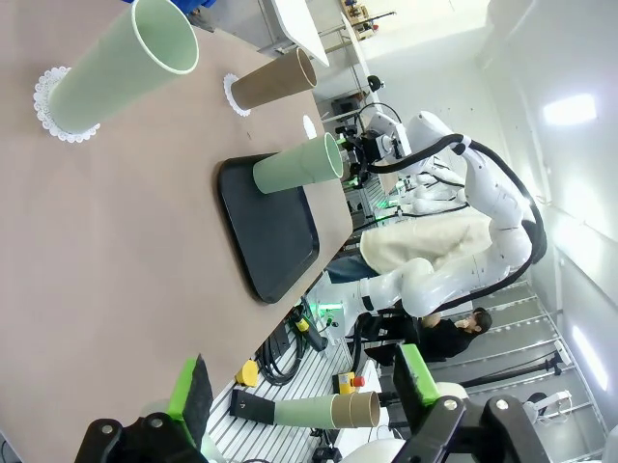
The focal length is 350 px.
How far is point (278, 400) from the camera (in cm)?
82.2
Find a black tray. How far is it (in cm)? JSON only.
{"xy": [273, 231], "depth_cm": 68.7}
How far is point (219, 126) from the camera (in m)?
0.591
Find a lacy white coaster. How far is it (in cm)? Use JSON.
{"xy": [52, 76], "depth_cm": 28.5}
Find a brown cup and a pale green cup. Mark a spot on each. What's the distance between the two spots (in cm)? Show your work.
Brown cup: at (286, 76), depth ≈ 59.9 cm
Pale green cup: at (314, 161), depth ≈ 59.7 cm
Offset across the image ≈ 17.2 cm
Depth offset = 59.9 - 59.7 = 0.2 cm
Straight-line distance = √(offset across the image² + depth offset²) = √(17.2² + 0.2²) = 17.2 cm
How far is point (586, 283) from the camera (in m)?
2.867
